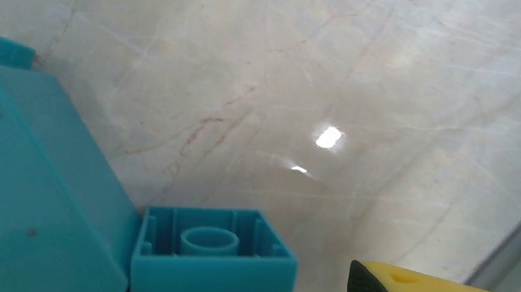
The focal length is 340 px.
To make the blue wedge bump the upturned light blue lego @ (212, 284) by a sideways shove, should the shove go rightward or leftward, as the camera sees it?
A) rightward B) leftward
A

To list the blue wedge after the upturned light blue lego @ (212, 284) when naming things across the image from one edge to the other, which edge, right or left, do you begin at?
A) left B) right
B

